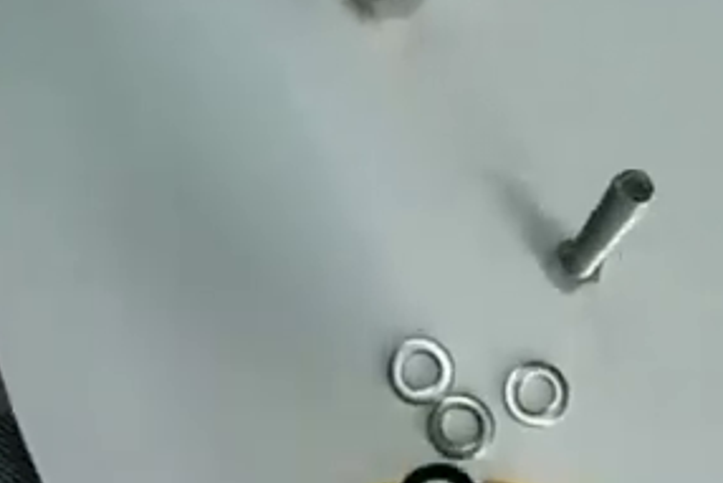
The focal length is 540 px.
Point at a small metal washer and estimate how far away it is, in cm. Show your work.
Position in the image: (537, 370)
Endpoints: (537, 362), (537, 426)
Size in the image = 426 − 362 = 64 px
Real size ≈ 1.9 cm
Distance = focal length × real size ÷ size in the image = 540 × 1.9 ÷ 64 = 16.0 cm
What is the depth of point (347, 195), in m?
0.171
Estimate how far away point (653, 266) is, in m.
0.158
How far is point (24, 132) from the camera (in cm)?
19.1
